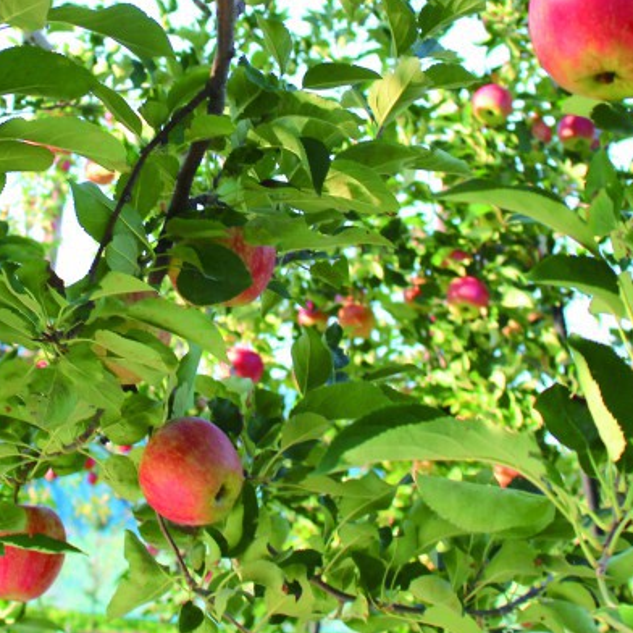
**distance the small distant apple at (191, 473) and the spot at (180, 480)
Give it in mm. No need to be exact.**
about 10 mm

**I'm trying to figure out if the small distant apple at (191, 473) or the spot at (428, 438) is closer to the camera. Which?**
the spot at (428, 438)

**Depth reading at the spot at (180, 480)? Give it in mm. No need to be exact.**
about 1136 mm

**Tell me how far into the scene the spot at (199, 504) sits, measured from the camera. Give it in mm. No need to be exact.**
about 1143 mm

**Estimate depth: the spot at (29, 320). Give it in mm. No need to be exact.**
about 1053 mm

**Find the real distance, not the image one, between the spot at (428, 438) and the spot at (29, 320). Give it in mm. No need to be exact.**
about 357 mm

